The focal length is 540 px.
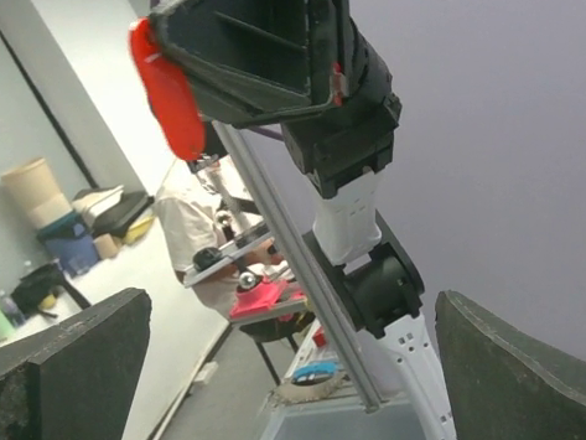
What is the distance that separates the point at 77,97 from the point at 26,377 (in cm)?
351.4

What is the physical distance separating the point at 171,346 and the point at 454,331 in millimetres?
3199

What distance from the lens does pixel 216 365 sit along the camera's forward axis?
326.7 cm

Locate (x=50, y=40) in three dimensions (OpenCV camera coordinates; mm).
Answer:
(-1415, -1046, 3190)

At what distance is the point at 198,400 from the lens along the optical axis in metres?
2.982

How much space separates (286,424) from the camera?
3.597 ft

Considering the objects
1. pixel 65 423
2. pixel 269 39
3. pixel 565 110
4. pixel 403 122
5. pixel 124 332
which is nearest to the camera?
pixel 65 423

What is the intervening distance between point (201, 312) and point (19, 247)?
1.143 metres

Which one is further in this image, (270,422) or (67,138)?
(67,138)

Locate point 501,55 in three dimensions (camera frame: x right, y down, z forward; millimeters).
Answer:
(274, -216, 700)

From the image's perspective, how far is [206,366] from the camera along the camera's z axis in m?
3.297

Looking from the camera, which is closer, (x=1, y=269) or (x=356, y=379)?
(x=356, y=379)

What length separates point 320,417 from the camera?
1.063 m

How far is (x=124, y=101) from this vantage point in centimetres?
348.3

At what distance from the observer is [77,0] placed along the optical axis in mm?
3439

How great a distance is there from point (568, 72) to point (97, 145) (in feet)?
10.287

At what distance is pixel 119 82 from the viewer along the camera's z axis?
3499 millimetres

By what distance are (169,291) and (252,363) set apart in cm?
67.7

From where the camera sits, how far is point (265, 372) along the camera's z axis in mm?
2904

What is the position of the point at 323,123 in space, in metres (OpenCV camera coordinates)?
(0.021, -0.066, 0.368)

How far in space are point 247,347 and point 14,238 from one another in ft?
4.707

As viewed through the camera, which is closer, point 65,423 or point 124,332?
point 65,423

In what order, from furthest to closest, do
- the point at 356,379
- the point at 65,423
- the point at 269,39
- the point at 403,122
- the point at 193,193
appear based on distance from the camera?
the point at 193,193, the point at 356,379, the point at 403,122, the point at 269,39, the point at 65,423
